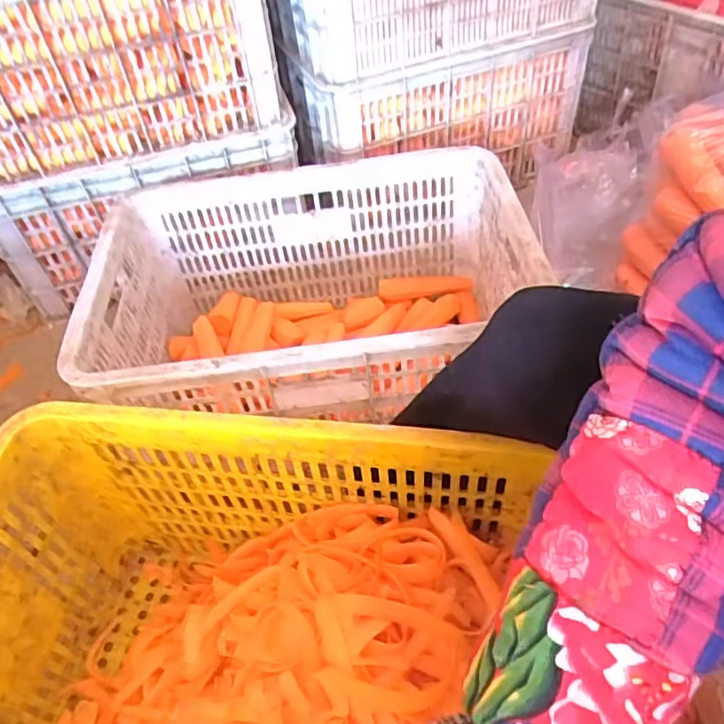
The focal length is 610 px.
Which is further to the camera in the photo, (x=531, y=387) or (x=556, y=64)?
(x=556, y=64)

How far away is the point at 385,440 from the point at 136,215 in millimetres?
544

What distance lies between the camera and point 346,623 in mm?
498

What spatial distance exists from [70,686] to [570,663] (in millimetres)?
623

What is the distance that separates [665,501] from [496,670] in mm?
98

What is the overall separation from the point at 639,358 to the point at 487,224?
1.983 feet

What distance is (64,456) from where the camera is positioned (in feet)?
2.019

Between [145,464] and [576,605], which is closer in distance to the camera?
[576,605]

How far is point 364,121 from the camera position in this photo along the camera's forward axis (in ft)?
3.309

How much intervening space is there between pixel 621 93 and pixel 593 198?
36.3cm

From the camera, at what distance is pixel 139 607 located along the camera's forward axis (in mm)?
737

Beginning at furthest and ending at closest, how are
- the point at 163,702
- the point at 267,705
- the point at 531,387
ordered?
the point at 163,702 > the point at 267,705 > the point at 531,387

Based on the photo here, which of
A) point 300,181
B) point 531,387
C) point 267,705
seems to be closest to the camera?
point 531,387

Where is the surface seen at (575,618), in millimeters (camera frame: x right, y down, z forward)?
(85, 103, 243)

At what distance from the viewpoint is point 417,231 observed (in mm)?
923

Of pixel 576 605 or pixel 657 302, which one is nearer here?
pixel 576 605

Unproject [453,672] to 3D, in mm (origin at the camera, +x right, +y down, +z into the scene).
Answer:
(74, 251, 491)

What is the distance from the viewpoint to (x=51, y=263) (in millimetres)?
1001

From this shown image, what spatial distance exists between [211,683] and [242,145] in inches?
29.00

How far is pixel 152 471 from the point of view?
630 millimetres

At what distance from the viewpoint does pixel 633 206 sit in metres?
1.015

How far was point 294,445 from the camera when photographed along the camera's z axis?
0.547 metres

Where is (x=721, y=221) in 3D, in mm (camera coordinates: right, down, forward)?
(150, -59, 254)
